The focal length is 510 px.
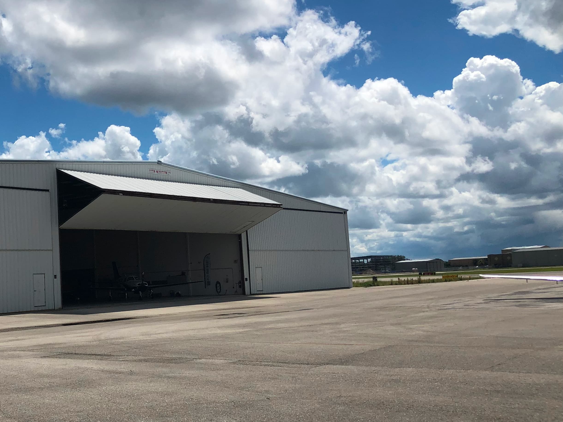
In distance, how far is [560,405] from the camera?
516 centimetres

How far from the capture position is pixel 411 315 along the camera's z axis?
52.5 feet

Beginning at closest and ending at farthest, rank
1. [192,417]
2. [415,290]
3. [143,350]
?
[192,417] → [143,350] → [415,290]

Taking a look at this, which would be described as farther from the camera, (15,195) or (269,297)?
(269,297)

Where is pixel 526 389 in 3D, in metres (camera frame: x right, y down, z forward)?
(2.82, 2.06, 5.88)

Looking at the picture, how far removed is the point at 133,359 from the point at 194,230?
29378mm

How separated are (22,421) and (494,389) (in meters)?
5.17

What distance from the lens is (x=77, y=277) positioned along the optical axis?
166 feet

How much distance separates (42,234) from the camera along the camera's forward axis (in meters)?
29.6

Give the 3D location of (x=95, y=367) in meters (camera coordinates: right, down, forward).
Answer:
(-3.11, 2.62, 8.59)

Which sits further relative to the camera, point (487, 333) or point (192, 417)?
point (487, 333)

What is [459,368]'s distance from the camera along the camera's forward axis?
733cm

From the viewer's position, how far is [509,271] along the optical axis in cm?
7835

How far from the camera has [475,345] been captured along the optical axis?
940cm

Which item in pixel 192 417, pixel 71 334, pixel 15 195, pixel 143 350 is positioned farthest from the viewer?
pixel 15 195

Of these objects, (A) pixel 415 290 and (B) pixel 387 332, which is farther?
(A) pixel 415 290

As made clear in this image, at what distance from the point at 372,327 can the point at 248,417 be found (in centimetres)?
868

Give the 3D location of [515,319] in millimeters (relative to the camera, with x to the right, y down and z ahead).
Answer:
(6211, 2874, 13555)

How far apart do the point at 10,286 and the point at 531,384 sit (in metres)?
28.2

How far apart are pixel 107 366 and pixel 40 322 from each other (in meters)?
14.2

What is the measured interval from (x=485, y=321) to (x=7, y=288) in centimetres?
2494

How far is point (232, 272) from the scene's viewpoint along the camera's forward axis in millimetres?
43229

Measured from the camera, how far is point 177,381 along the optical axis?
7.08m
